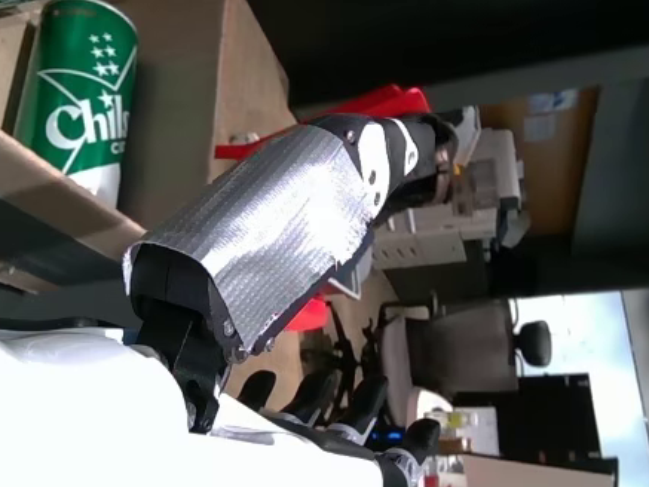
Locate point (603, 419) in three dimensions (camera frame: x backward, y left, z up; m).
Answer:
(-4.626, -2.210, -1.396)

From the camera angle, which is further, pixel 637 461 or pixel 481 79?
pixel 637 461

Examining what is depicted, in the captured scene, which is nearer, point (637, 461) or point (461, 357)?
point (461, 357)

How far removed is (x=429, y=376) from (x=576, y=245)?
259.1 cm

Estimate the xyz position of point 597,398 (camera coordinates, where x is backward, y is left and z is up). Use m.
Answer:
(-4.671, -2.181, -1.241)

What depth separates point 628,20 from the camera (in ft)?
8.487

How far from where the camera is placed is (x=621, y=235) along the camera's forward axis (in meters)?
4.660

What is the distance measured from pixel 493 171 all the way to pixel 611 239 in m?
1.806

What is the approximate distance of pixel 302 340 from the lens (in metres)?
2.697

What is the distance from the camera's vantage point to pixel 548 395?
4715 mm

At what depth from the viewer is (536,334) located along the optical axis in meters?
2.793

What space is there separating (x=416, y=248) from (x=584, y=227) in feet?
5.190

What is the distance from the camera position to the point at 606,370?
4693 millimetres

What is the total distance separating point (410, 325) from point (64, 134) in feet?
9.222

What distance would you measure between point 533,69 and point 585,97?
99.0cm

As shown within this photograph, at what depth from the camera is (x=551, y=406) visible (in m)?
4.691

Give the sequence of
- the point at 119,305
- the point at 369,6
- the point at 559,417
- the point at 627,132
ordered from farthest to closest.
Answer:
the point at 559,417 → the point at 627,132 → the point at 369,6 → the point at 119,305

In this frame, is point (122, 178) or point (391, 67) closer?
point (122, 178)

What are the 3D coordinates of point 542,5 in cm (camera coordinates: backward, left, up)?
(-253.2, -93.2, 101.9)

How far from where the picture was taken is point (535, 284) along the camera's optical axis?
4936mm

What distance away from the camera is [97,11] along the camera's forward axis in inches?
11.14

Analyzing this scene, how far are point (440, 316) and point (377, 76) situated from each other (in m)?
1.233

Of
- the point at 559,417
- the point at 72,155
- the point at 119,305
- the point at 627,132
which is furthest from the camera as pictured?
the point at 559,417
